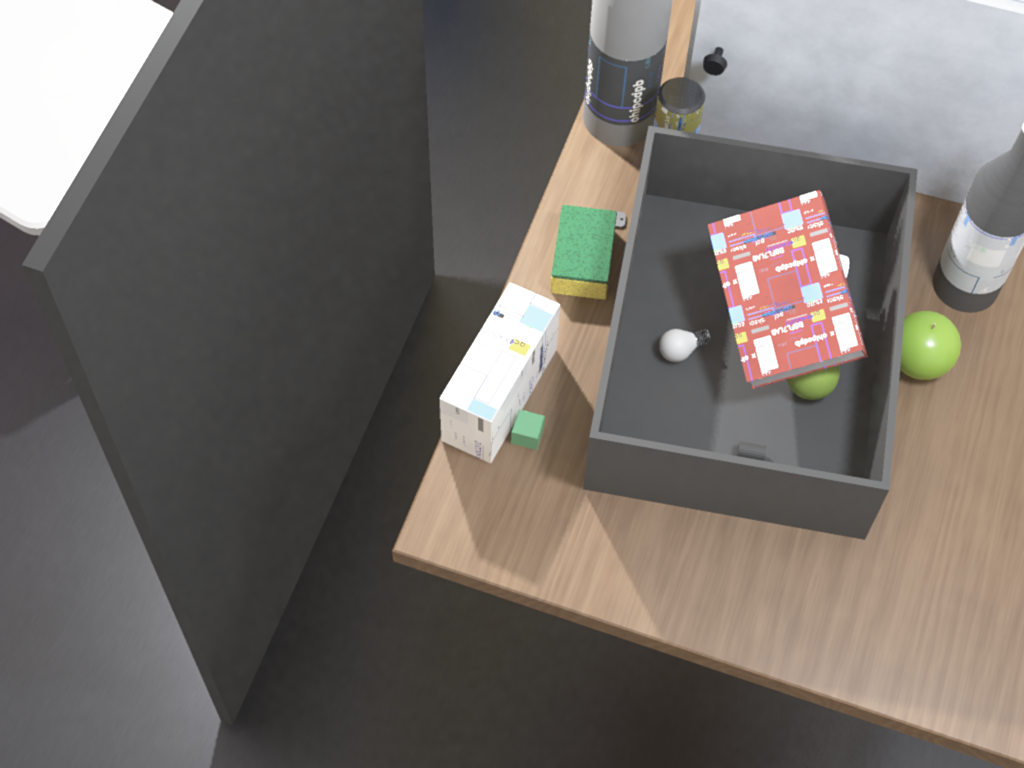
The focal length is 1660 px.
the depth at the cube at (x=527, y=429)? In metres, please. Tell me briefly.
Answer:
Approximately 1.77 m.
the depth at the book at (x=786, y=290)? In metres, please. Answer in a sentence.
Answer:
The camera is 1.74 m from the book at (x=786, y=290).
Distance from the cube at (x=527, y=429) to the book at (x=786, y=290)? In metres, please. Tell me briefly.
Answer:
Roughly 0.31 m.
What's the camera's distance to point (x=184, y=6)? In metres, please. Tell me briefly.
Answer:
Around 1.59 m.
